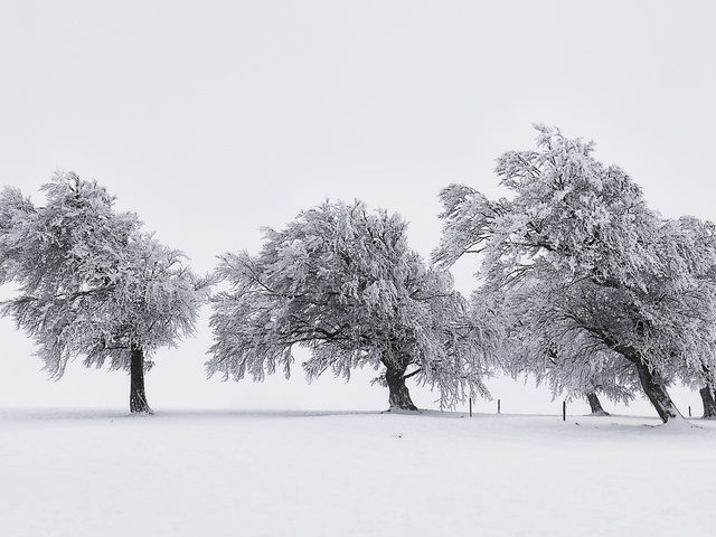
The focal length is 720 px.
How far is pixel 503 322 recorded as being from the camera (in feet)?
96.3

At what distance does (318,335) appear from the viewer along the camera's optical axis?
34.3 meters

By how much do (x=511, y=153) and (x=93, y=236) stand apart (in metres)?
18.2

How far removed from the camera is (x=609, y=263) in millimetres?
22887

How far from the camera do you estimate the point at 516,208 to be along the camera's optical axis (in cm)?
2448

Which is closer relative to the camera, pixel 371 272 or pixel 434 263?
pixel 434 263

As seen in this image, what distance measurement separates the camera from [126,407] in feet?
139

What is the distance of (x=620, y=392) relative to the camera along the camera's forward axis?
117 feet

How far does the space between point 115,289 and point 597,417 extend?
2351cm

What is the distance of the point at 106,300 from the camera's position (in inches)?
1251

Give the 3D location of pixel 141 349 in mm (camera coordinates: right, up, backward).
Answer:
(-9679, -3682, -34065)

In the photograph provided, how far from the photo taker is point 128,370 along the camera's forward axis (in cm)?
3767

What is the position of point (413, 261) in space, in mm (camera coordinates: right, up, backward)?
(2809, 365, -35456)

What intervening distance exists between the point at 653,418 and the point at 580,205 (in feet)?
54.5

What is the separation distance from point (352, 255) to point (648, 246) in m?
14.1

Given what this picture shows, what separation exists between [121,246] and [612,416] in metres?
25.5

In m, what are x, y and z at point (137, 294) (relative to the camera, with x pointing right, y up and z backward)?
(-9.08, -1.09, -31.32)

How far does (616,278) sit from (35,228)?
23443mm

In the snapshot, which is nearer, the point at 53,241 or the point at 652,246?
the point at 652,246

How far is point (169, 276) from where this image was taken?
3252 cm

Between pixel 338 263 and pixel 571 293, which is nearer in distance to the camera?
pixel 571 293
